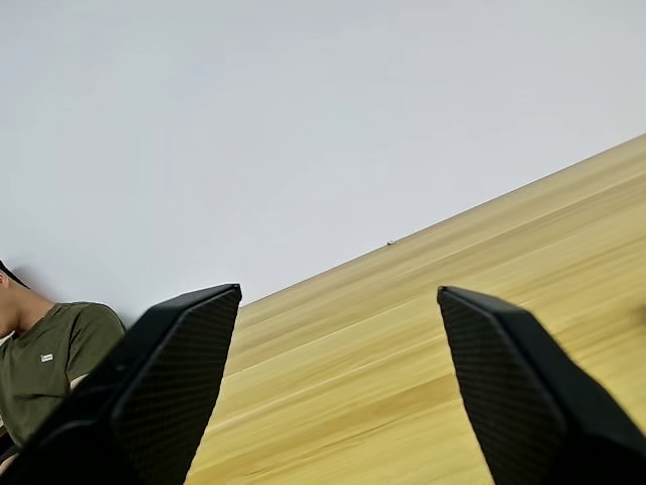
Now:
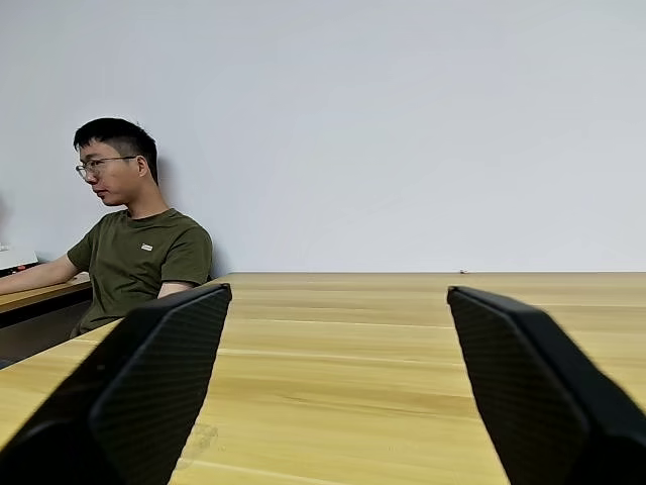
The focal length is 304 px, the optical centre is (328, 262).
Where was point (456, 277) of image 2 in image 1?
[388, 250]
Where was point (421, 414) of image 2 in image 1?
[387, 423]
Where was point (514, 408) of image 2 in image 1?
on the gripper
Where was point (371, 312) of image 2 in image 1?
[320, 324]
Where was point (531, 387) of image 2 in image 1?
on the gripper
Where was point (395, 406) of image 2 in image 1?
[361, 425]
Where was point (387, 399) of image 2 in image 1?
[352, 421]
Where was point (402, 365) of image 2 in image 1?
[359, 373]
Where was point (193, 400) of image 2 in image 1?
on the gripper
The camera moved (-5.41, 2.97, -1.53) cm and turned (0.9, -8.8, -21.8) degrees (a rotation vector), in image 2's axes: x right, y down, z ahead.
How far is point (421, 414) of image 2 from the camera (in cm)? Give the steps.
Same point in image 1: (387, 423)
Lens distortion: small
Without the rotation = (387, 423) rotated by (-0.9, 8.8, 21.8) degrees = (368, 453)
Shift in x = 368 − 421 = -53 px
Pixels from centre = 368 − 328 = 40 px
Depth = (focal length × move right − pixels from centre × move ahead) / shift = (304 × (-5.41) − 40 × (-1.53)) / (-53) = (-1644.64 − (-61.2)) / (-53) = -1583.44 / (-53) = 29.9 cm
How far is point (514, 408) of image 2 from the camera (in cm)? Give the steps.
Same point in image 1: it moves with the camera, so can't triangulate
Estimated depth ≈ 6.3 cm
